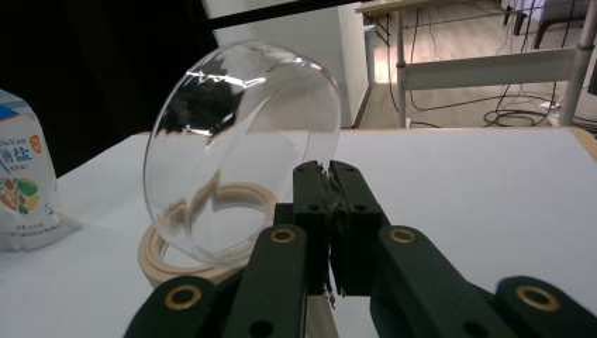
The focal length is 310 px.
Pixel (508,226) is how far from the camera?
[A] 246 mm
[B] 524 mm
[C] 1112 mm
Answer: A
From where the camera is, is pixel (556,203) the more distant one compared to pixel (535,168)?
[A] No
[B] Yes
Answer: A
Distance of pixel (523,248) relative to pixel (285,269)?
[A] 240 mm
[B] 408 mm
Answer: A
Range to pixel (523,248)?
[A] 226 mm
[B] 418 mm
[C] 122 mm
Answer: A
